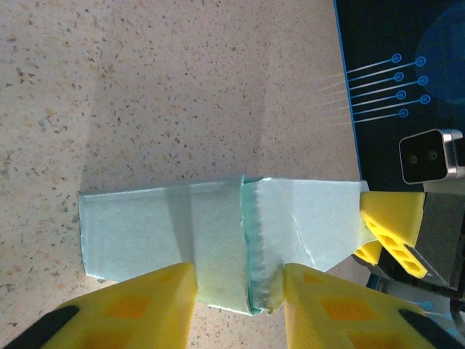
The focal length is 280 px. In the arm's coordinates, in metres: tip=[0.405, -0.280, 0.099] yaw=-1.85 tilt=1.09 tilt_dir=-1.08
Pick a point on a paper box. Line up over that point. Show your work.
Paper box: at (211, 240)
Going straight down, the gripper lands at: (236, 278)
Error right in the picture ≈ -0.009 m
Error up in the picture ≈ 0.012 m
Picture right, in the arm's axes = (cos(yaw), sin(yaw)) = (cos(-1.85), sin(-1.85)) = (-0.276, -0.961)
Picture up, in the arm's axes = (-sin(yaw), cos(yaw)) = (0.961, -0.276)
Move = error right · picture right + error up · picture up = -0.009 · (-0.276, -0.961) + 0.012 · (0.961, -0.276) = (0.014, 0.005) m
Goal = tip + move = (0.405, -0.280) + (0.014, 0.005) = (0.419, -0.275) m
Length of the move = √(0.014² + 0.005²) = 0.015 m
Already lined up (within 0.02 m)? 0.015 < 0.02, so yes
